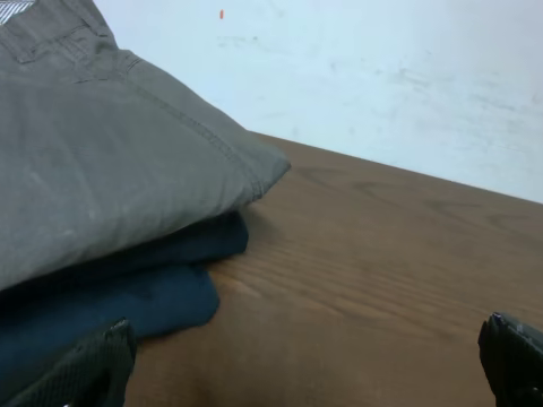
Input: How far off are the gripper fingertips from the grey cloth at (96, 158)? [cm]
Output: ~16.2 cm
